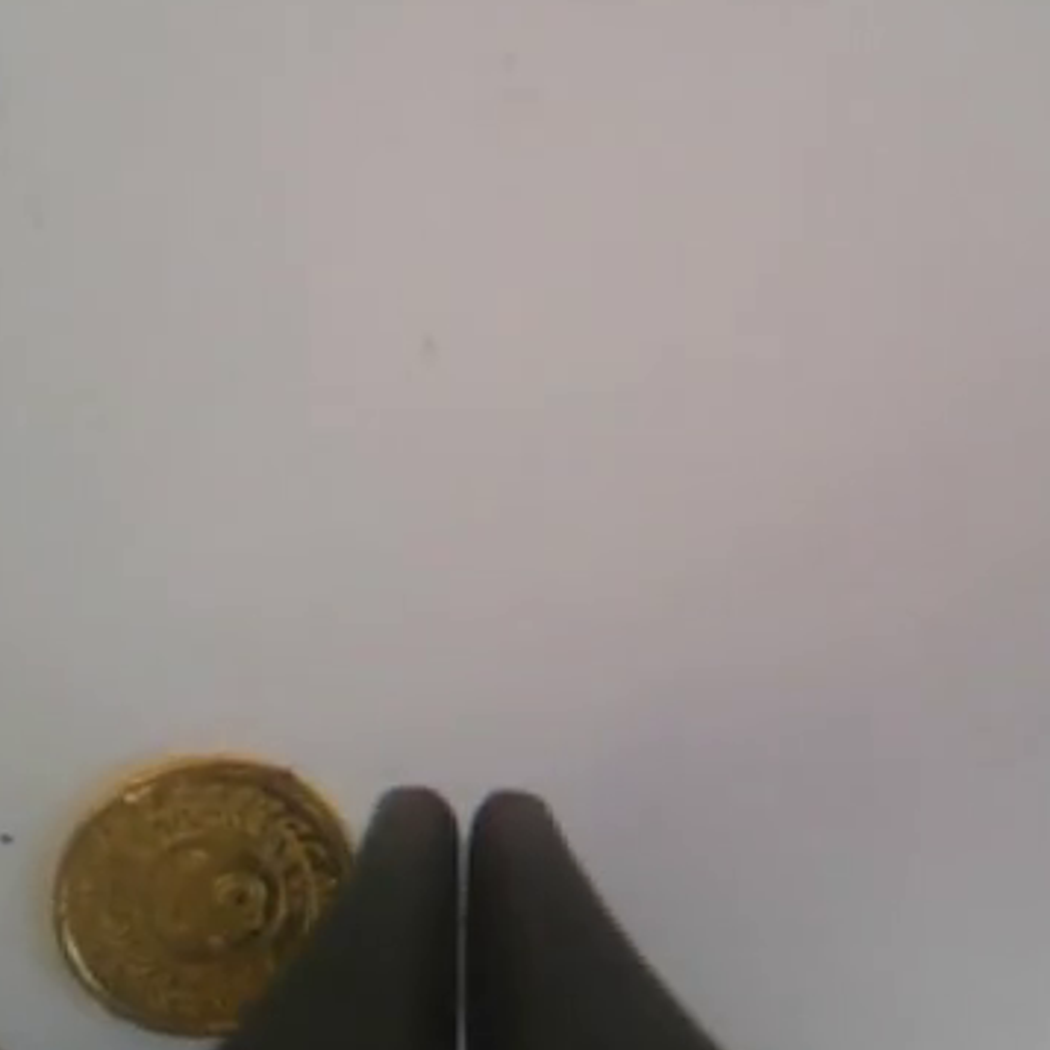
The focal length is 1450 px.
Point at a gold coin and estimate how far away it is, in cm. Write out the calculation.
Pixel: (198, 880)
Opposite edges: (100, 995), (286, 771)
Size in pixels = sqrt((286 - 100)^2 + (995 - 771)^2) = 291 px
Real size ≈ 3.3 cm
Depth = focal length * real size / size in pixels = 1450 * 3.3 / 291 = 16.4 cm
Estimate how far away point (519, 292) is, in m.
0.16
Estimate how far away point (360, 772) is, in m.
0.17
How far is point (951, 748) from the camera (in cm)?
17.4
